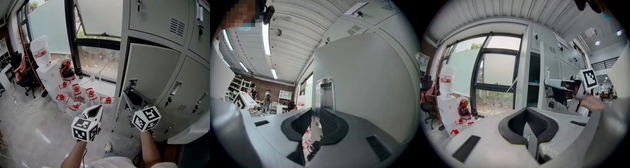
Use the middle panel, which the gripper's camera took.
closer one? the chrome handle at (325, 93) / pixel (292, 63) the chrome handle at (325, 93)
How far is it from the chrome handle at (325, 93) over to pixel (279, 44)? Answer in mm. ~2189 millimetres
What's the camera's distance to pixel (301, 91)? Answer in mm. ~3338 millimetres
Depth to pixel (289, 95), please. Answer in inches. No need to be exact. ~154 inches
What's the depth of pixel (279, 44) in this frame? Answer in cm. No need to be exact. ~122 centimetres
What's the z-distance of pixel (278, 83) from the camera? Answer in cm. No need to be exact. ~367 centimetres
